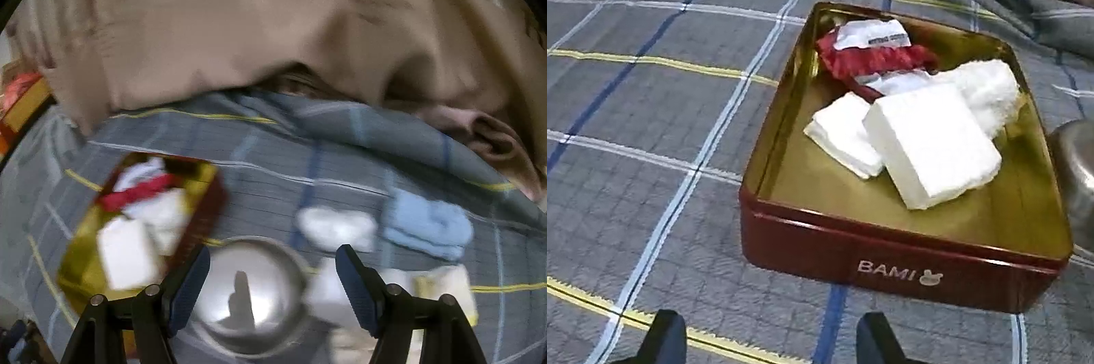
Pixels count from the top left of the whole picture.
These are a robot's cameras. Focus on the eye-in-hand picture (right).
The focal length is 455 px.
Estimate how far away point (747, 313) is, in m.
0.223
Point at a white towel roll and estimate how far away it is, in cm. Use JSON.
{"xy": [989, 86], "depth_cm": 29.1}
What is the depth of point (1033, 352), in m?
0.206
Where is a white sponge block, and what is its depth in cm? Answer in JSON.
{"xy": [934, 145], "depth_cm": 26.1}
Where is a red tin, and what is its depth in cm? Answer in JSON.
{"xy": [896, 266], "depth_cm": 21.7}
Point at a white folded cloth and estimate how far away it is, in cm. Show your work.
Position in the image: (845, 137)
Edges: (824, 107), (883, 159)
Size in pixels = √((883 − 824)² + (159 − 107)²) = 79 px
Actual size ≈ 5.2 cm
Distance from the camera = focal length × actual size ÷ size in pixels = 455 × 5.2 ÷ 79 = 29.9 cm
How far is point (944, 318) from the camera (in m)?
0.223
